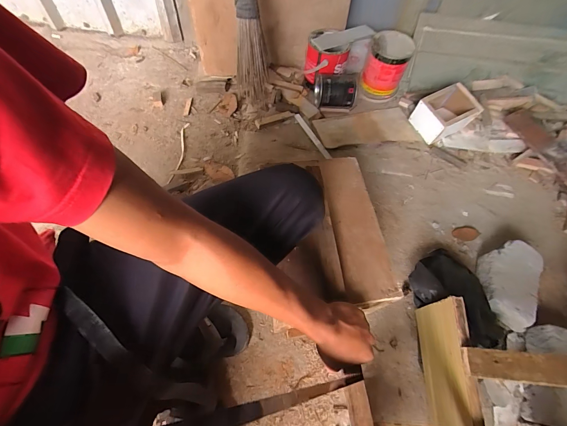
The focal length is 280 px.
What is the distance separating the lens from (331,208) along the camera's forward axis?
58.7 centimetres

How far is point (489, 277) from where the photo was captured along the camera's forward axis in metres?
0.71

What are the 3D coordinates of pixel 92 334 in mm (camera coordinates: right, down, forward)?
(-225, 143, 335)

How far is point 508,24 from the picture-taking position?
101.6 cm

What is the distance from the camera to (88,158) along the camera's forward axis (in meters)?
0.20

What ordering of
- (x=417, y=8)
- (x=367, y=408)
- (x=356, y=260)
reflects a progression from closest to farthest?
1. (x=367, y=408)
2. (x=356, y=260)
3. (x=417, y=8)

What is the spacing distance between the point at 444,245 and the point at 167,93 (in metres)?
1.11

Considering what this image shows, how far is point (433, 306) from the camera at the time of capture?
598 millimetres

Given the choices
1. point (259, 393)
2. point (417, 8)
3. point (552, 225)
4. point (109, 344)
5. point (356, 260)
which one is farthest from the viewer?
point (417, 8)

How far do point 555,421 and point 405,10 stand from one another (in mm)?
1241

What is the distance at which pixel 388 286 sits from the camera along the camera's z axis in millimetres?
502

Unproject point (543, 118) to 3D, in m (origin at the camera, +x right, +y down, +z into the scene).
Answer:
(0.973, -0.354, 1.063)

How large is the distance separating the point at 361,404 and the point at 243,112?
0.94 metres

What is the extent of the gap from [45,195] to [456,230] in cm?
92.2

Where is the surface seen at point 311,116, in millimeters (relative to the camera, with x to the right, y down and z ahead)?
(100, -349, 1025)

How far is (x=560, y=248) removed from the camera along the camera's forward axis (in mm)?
815

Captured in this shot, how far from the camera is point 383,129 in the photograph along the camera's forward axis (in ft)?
3.27

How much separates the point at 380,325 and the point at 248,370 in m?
0.33

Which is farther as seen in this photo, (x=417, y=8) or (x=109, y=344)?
(x=417, y=8)

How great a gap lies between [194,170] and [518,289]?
94.5 centimetres

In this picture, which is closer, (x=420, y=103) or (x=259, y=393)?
(x=259, y=393)

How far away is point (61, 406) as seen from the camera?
1.013ft

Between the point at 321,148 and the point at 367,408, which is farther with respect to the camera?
the point at 321,148
